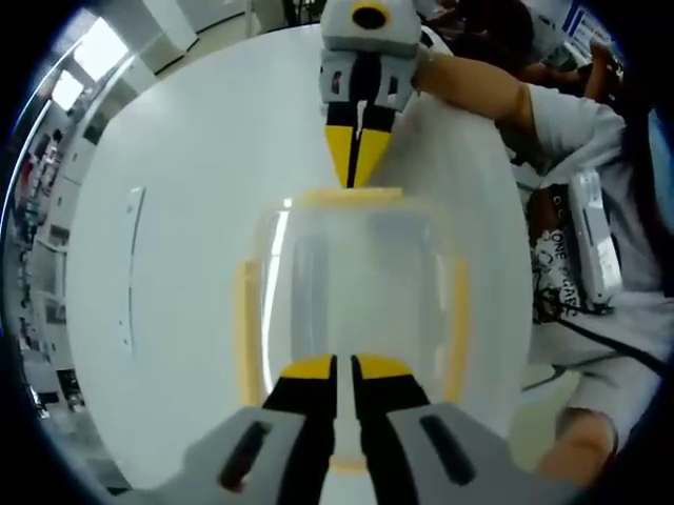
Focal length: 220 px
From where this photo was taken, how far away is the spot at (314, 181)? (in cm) ~22.6 cm
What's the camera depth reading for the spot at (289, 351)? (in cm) ~19.8 cm
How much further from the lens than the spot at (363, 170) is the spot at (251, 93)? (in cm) ~11.4 cm
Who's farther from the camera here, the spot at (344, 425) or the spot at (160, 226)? The spot at (160, 226)
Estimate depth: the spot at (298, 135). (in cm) ~24.0 cm
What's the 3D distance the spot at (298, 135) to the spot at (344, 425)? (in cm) ~33.1 cm
